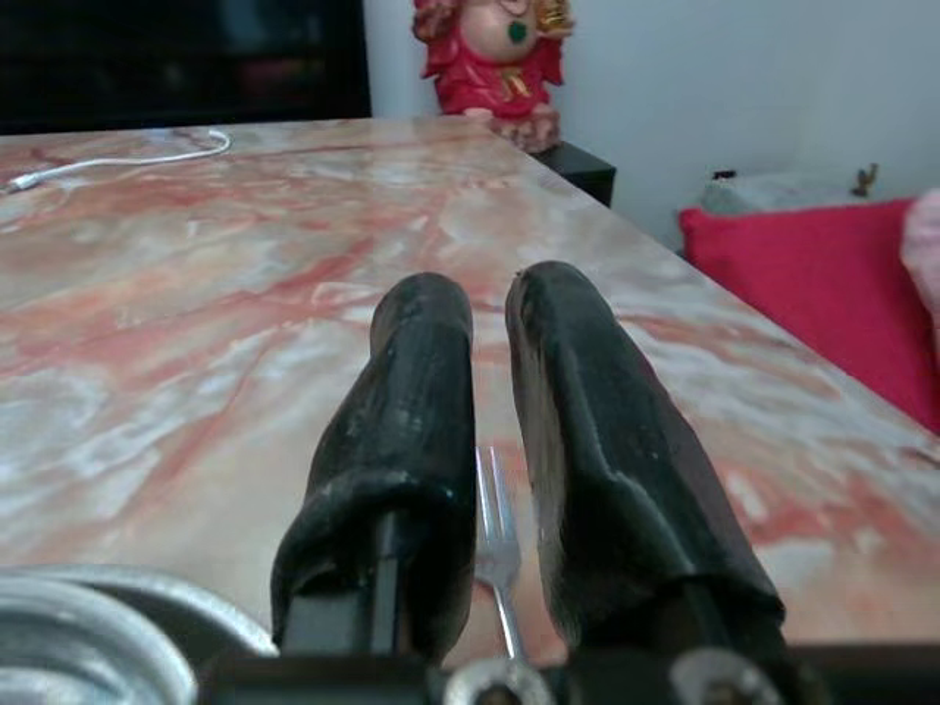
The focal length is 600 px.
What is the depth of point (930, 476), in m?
0.265
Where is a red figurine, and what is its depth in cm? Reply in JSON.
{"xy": [492, 60], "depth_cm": 117.9}
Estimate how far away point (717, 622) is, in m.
0.064
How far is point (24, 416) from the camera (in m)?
0.277
